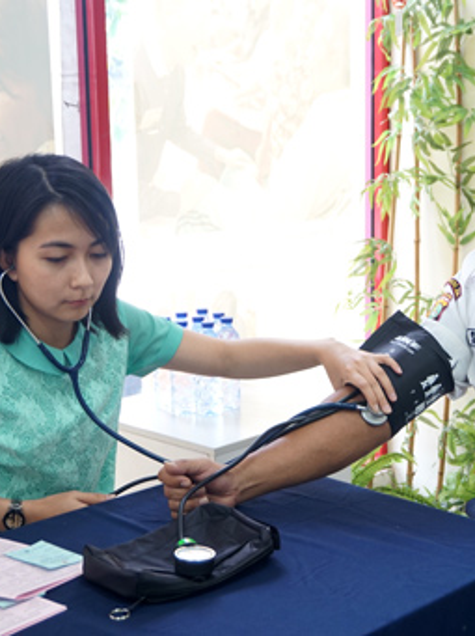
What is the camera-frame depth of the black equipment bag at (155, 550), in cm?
127.7
